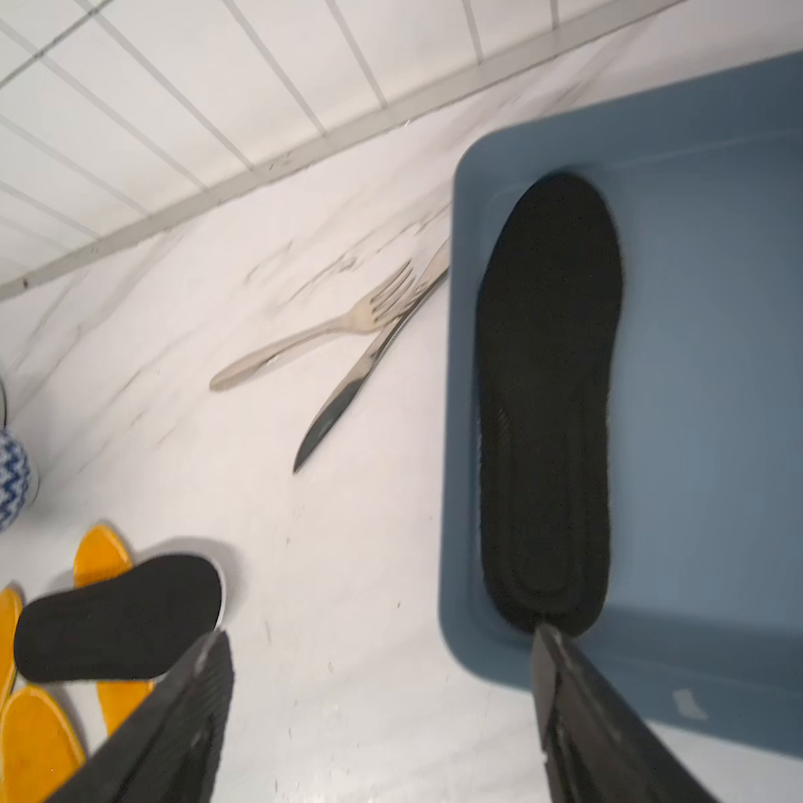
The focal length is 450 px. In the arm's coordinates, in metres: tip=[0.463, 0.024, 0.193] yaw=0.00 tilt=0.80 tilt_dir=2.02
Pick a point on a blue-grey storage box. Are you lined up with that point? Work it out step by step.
Blue-grey storage box: pixel (777, 631)
Going straight down, the gripper lands at: (508, 574)
Offset right in the picture ≈ 0.116 m
Offset up in the picture ≈ -0.017 m
Picture right, in the arm's axes = (cos(yaw), sin(yaw)) = (cos(0.00), sin(0.00)) = (1.000, 0.000)
Picture up, in the arm's axes = (-sin(yaw), cos(yaw)) = (0.000, 1.000)
Move = offset right × picture right + offset up × picture up = 0.116 × (1.000, 0.000) + (-0.017) × (0.000, 1.000) = (0.116, -0.017) m
Goal = tip + move = (0.463, 0.024) + (0.116, -0.017) = (0.579, 0.007) m
Length of the move = √(0.116² + (-0.017)²) = 0.117 m
Lined up (within 0.02 m)? 0.117 ≥ 0.02, so no
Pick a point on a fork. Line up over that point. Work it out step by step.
Fork: pixel (385, 299)
Going straight down, the gripper lands at: (508, 574)
Offset right in the picture ≈ -0.076 m
Offset up in the picture ≈ 0.166 m
Picture right, in the arm's axes = (cos(yaw), sin(yaw)) = (cos(0.00), sin(0.00)) = (1.000, 0.000)
Picture up, in the arm's axes = (-sin(yaw), cos(yaw)) = (0.000, 1.000)
Move = offset right × picture right + offset up × picture up = -0.076 × (1.000, 0.000) + 0.166 × (0.000, 1.000) = (-0.076, 0.166) m
Goal = tip + move = (0.463, 0.024) + (-0.076, 0.166) = (0.387, 0.190) m
Length of the move = √((-0.076)² + 0.166²) = 0.183 m
Lined up before the move (within 0.02 m)? 0.183 ≥ 0.02, so no
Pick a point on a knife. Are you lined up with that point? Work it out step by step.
Knife: pixel (358, 375)
Going straight down, the gripper lands at: (508, 574)
Offset right in the picture ≈ -0.097 m
Offset up in the picture ≈ 0.117 m
Picture right, in the arm's axes = (cos(yaw), sin(yaw)) = (cos(0.00), sin(0.00)) = (1.000, 0.000)
Picture up, in the arm's axes = (-sin(yaw), cos(yaw)) = (0.000, 1.000)
Move = offset right × picture right + offset up × picture up = -0.097 × (1.000, 0.000) + 0.117 × (0.000, 1.000) = (-0.097, 0.117) m
Goal = tip + move = (0.463, 0.024) + (-0.097, 0.117) = (0.366, 0.141) m
Length of the move = √((-0.097)² + 0.117²) = 0.152 m
Lined up (within 0.02 m)? 0.152 ≥ 0.02, so no
